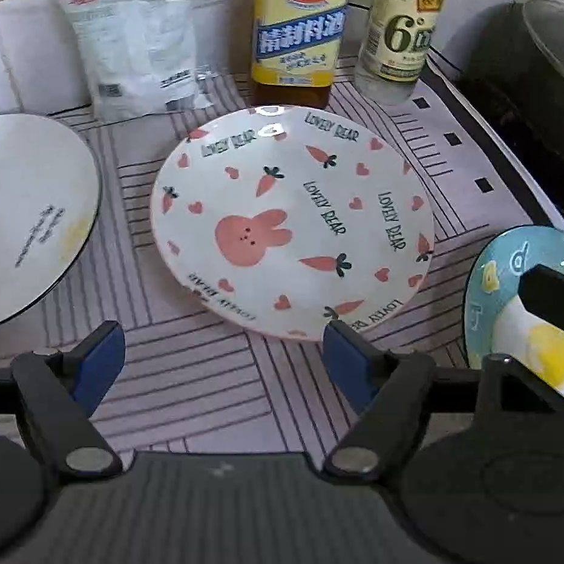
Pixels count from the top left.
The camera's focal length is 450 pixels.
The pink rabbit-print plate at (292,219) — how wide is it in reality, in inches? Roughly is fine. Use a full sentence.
The width of the pink rabbit-print plate at (292,219) is 8 inches.
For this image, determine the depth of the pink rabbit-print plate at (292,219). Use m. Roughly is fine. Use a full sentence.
The pink rabbit-print plate at (292,219) sits 0.31 meters from the camera.
